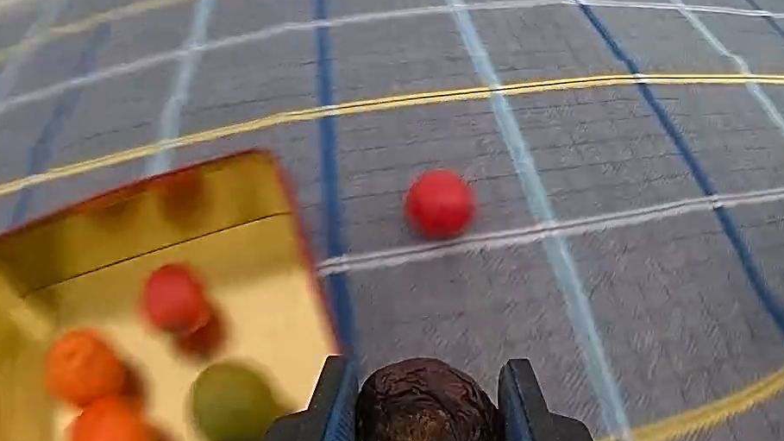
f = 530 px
Advising a photographer using on-camera flash on two matching objects: which risks being underexposed, the dark wrinkled fruit at pixel 429,434 or the red fruit at pixel 439,204?
Answer: the red fruit
With pixel x growing to the right, is the x of the dark wrinkled fruit at pixel 429,434 minus the x of the green fruit at pixel 233,406 positive or negative?
Answer: positive
For a vector drawn from the red fruit at pixel 439,204 to the green fruit at pixel 233,406 in image coordinates, does its horizontal component point left or right?
Answer: left
Suppose the green fruit at pixel 233,406 and the dark wrinkled fruit at pixel 429,434 were aligned directly in front of the lens, one behind the other. Which would be hidden, the green fruit at pixel 233,406 or the dark wrinkled fruit at pixel 429,434?
Answer: the green fruit
Which of the dark wrinkled fruit at pixel 429,434 or the red fruit at pixel 439,204 leaves more empty space between itself and the top of the image?
Answer: the dark wrinkled fruit
